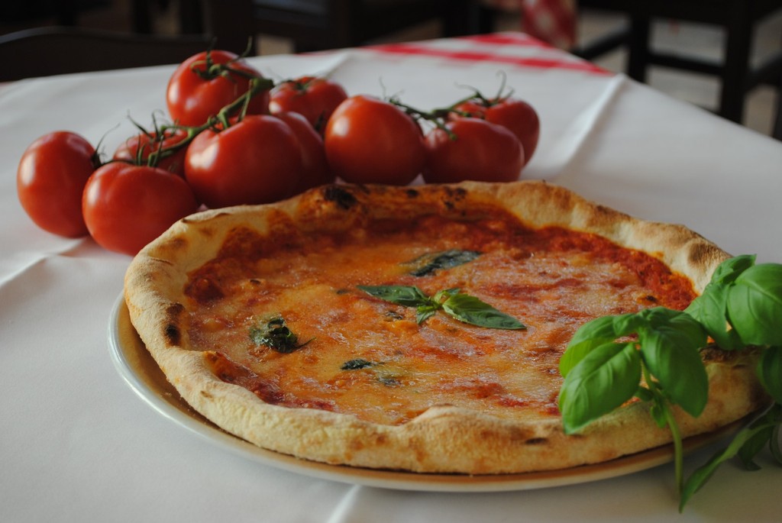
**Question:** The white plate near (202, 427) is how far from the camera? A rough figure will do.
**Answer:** 59cm

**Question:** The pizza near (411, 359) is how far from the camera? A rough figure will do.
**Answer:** 66cm

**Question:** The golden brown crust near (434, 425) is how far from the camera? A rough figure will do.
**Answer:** 57cm

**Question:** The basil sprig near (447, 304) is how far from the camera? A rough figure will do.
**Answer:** 69cm

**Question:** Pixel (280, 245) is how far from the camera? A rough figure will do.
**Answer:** 78cm

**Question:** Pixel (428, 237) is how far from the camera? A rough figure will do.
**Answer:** 79cm

